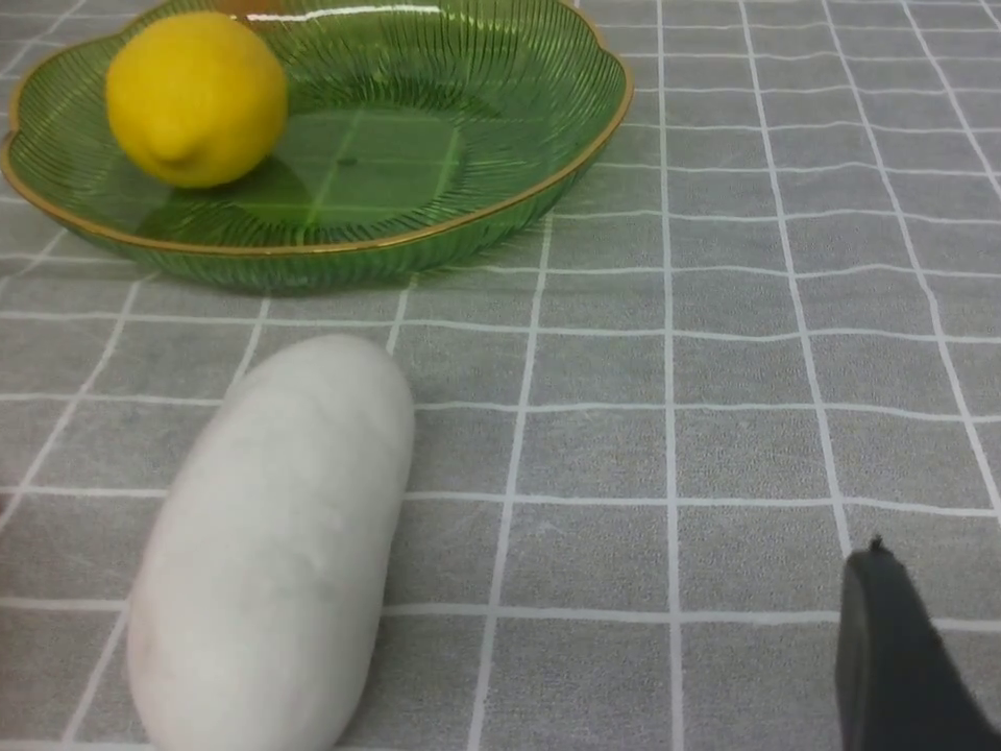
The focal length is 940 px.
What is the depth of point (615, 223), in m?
0.379
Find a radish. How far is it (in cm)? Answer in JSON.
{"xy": [257, 596], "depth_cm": 19.6}
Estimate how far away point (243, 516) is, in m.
0.208
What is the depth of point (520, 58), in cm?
44.5
